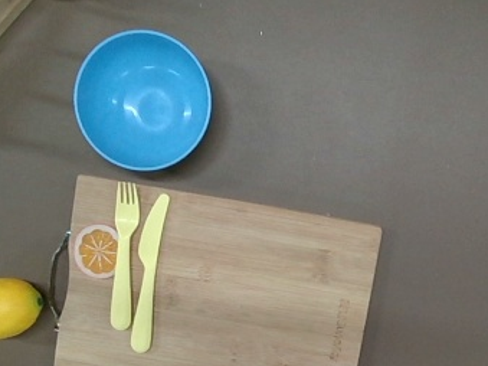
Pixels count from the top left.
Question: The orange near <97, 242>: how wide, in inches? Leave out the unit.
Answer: 1.8

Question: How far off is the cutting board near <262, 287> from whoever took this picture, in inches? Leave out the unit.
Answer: 23.8

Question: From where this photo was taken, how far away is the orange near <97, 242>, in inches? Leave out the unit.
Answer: 23.5

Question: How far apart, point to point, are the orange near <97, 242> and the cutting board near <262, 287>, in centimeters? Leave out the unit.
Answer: 18.4

